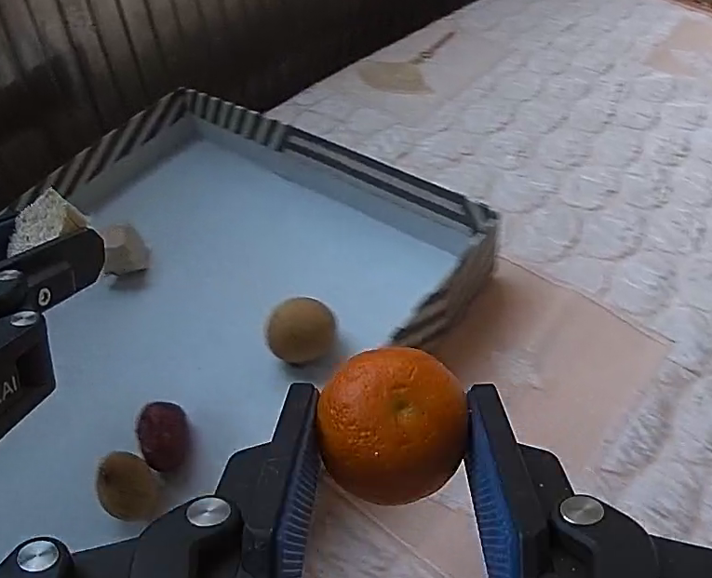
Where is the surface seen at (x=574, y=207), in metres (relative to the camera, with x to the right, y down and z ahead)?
(0.114, -0.042, 0.282)

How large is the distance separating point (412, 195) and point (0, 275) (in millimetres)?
180

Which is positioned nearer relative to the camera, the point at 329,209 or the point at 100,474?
the point at 100,474

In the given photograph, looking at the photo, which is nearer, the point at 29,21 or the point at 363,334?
the point at 363,334

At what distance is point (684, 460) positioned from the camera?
0.186 meters

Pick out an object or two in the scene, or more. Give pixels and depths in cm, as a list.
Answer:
- dark red date-like fruit [162,434]: 20.1 cm
- dimpled orange mandarin [392,423]: 10.4 cm

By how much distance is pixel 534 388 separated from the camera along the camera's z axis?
216 mm

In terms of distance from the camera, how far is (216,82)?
1.524 feet

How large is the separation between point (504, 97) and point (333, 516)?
0.934 ft

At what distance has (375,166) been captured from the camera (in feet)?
0.866

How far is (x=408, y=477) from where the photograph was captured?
0.343ft

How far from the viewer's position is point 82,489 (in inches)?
8.03

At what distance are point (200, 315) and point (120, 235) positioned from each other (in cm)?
5.7

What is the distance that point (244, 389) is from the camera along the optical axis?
0.229 metres

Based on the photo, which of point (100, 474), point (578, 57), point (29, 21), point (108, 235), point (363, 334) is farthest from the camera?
point (578, 57)

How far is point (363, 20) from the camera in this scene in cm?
55.6

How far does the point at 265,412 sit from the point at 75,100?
0.970ft

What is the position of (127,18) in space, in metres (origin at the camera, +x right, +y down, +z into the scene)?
(-0.173, -0.199, 0.370)
